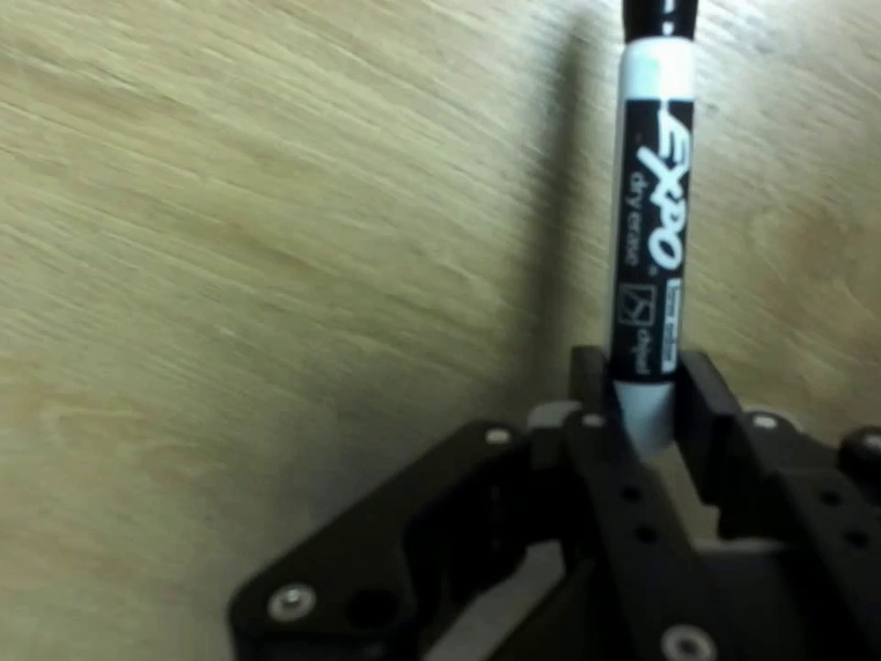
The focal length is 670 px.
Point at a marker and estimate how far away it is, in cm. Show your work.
Pixel: (656, 79)
Edges: (613, 224), (686, 228)
Span in the image = √((686 − 613)² + (228 − 224)²) = 73 px
True span ≈ 1.6 cm
Depth = focal length × true span / span in the image = 670 × 1.6 / 73 = 14.7 cm
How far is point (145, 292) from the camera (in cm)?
23.1
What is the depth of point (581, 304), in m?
0.23
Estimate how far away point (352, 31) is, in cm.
20.7
